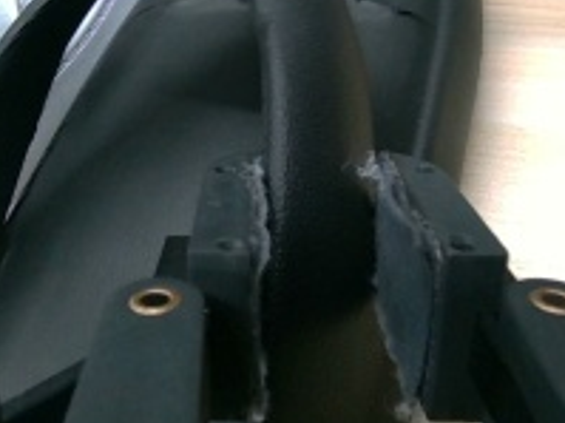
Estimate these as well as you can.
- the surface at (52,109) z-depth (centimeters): 18.3
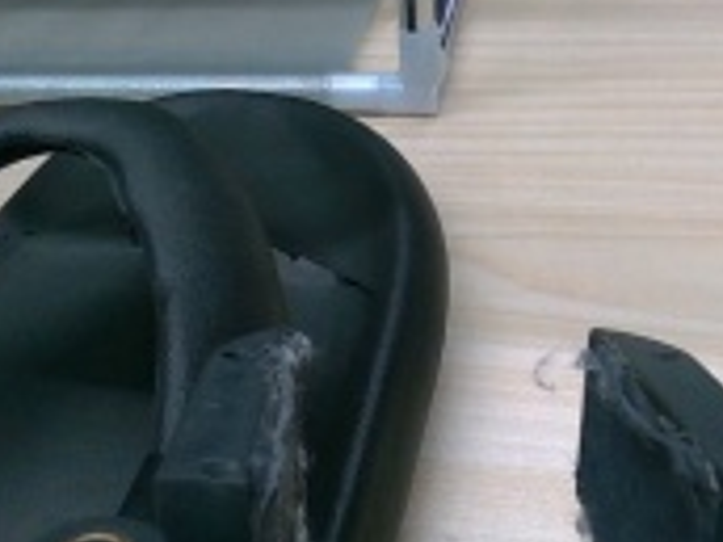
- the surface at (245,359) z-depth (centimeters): 9.3
